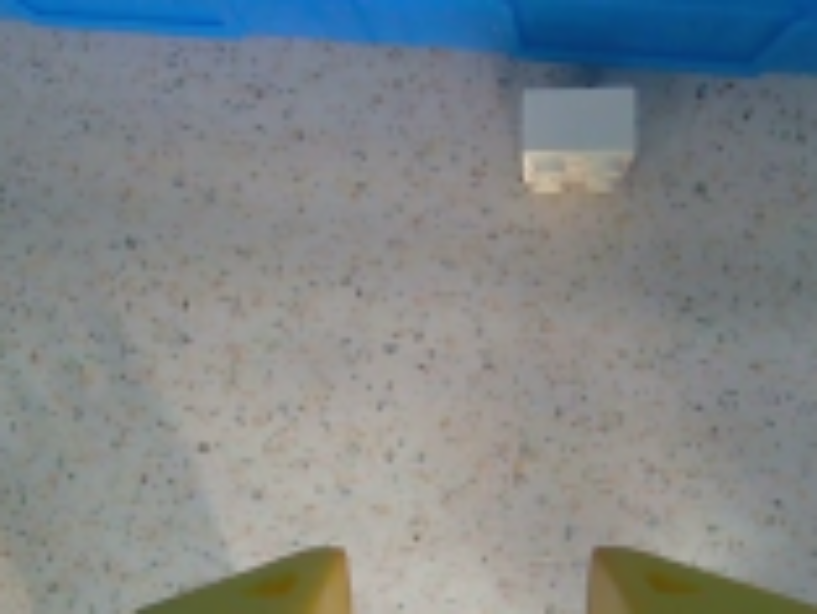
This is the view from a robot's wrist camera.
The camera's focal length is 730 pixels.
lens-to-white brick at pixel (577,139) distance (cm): 20.3
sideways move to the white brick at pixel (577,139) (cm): 3.2 to the right
